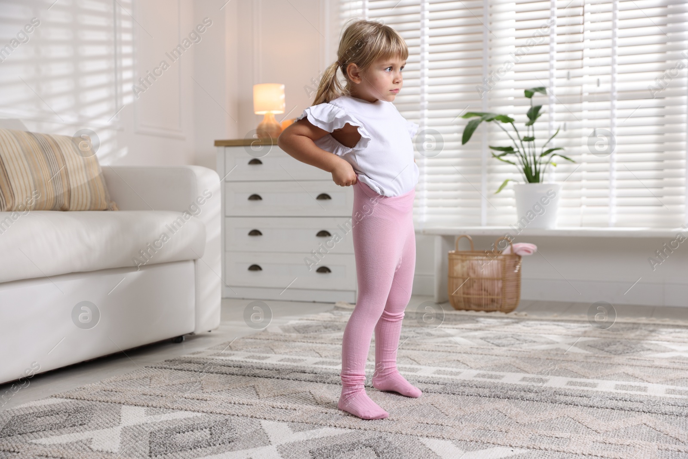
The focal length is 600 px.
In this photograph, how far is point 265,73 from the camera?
3.51 meters

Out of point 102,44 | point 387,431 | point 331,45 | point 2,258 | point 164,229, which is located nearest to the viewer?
point 387,431

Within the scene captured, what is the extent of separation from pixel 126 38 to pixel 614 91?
2436 mm

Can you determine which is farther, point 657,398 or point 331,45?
point 331,45

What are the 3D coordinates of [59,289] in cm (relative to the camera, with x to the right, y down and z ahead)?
(-73, 15, 153)

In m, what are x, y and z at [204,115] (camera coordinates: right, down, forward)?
(-0.83, -0.67, 3.54)

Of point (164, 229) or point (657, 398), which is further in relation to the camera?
point (164, 229)

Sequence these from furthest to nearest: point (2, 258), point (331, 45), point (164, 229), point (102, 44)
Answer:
point (331, 45) → point (102, 44) → point (164, 229) → point (2, 258)

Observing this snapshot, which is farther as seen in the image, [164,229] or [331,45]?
[331,45]

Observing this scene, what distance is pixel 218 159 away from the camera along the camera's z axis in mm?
3086

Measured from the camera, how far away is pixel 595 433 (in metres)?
1.12

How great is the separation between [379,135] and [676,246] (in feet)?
7.25

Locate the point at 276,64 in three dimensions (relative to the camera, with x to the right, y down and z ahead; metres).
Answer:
(-0.39, -0.96, 3.48)

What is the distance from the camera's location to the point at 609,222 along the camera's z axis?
296cm

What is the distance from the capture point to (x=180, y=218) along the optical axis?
195cm

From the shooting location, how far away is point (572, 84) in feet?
9.99

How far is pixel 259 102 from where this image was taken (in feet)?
10.6

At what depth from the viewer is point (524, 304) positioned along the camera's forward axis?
114 inches

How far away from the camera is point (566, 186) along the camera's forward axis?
3053 millimetres

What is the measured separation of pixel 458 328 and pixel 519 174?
121 cm

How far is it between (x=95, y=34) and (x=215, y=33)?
2.70 feet

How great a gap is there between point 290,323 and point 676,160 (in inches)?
78.9

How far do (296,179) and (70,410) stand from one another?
72.0 inches
